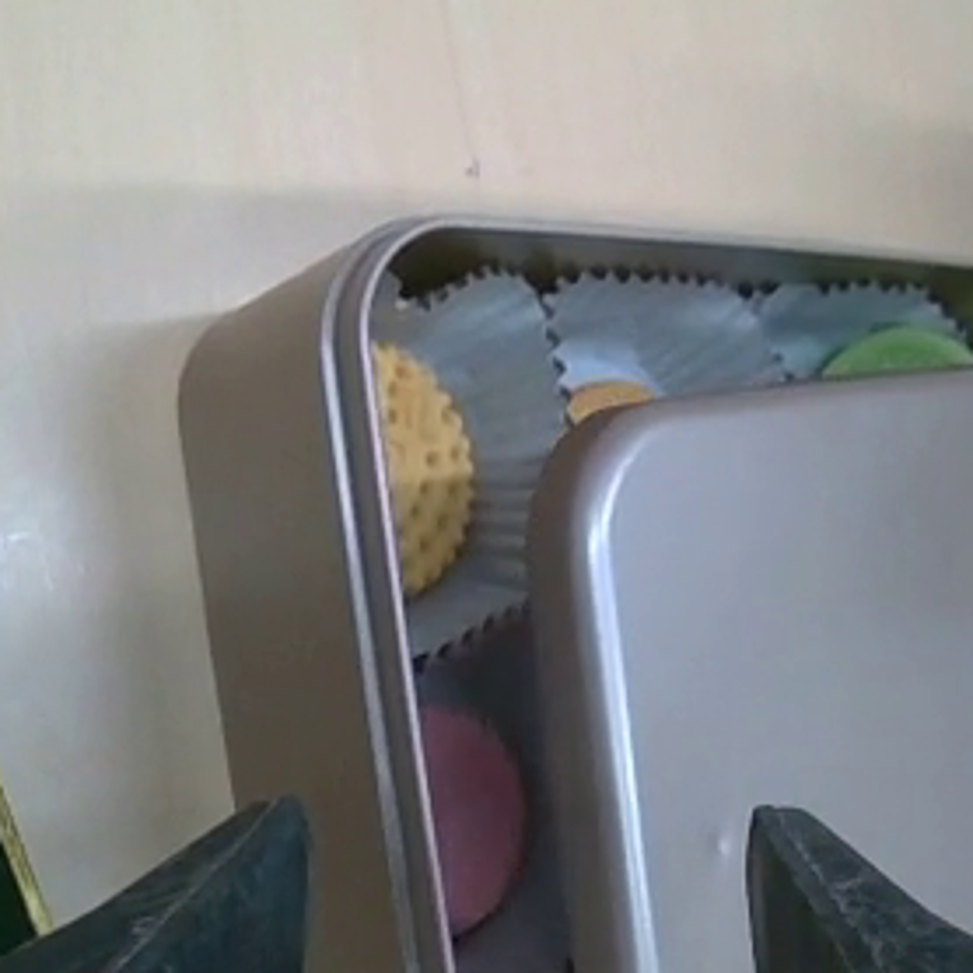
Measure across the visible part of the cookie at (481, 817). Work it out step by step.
Real size ≈ 3.5 cm
Opposite edges: (468, 710), (493, 912)
Size in the image = sqrt((493 - 468)^2 + (912 - 710)^2) = 204 px
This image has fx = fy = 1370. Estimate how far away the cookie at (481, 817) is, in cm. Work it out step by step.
Distance = focal length * real size / size in the image = 1370 * 3.5 / 204 = 23.5 cm
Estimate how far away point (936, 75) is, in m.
0.376
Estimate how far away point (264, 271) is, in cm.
24.7
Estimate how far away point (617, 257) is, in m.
0.240
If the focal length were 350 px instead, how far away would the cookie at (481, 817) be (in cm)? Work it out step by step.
Distance = focal length * real size / size in the image = 350 * 3.5 / 204 = 6.0 cm
